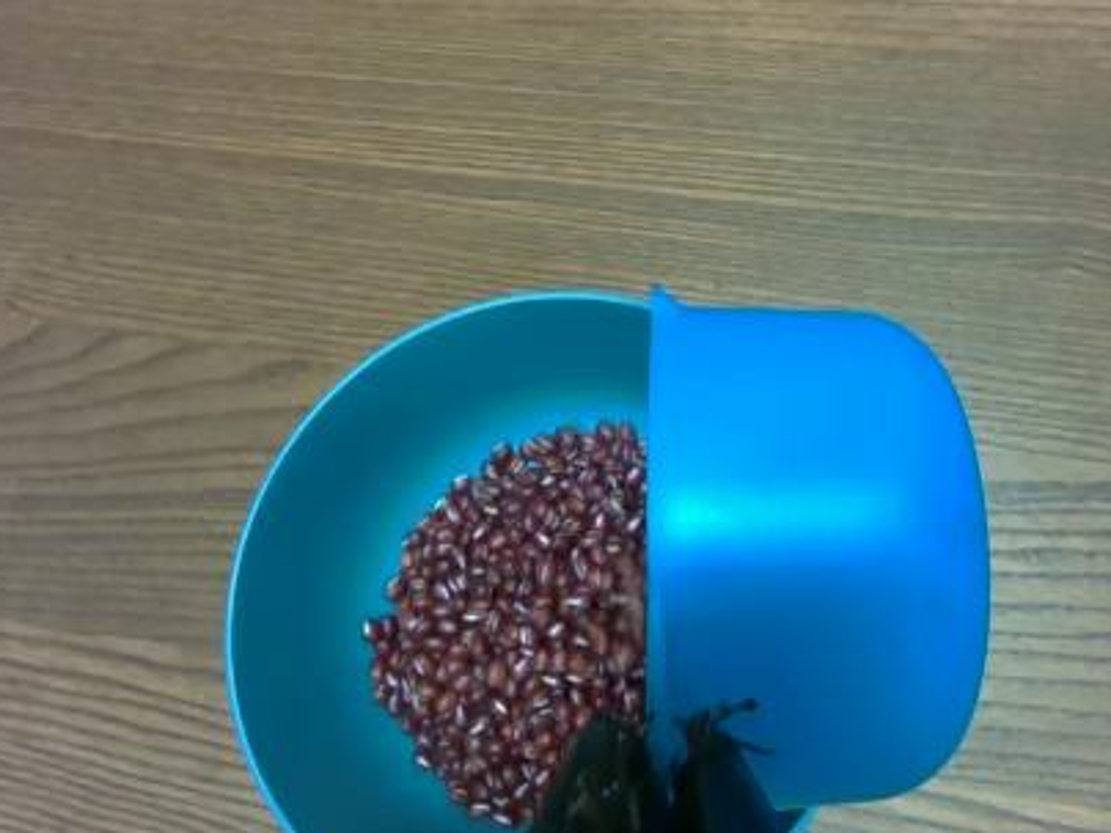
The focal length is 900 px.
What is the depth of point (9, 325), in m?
0.368
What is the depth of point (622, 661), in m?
0.259
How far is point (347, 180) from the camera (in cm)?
38.0
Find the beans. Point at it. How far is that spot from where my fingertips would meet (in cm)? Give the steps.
Where the fingertips would meet: pixel (678, 769), depth ≈ 9.5 cm
Beans: pixel (510, 639), depth ≈ 26.7 cm
Ahead = object depth − fingertip depth = 26.7 − 9.5 = 17.2 cm
Right of the fingertips ≈ -5.1 cm
Down from the fingertips ≈ 2.4 cm
Straight-line distance = √(ahead² + right² + down²) = √(17.2² + (-5.1)² + 2.4²) = 18.1 cm
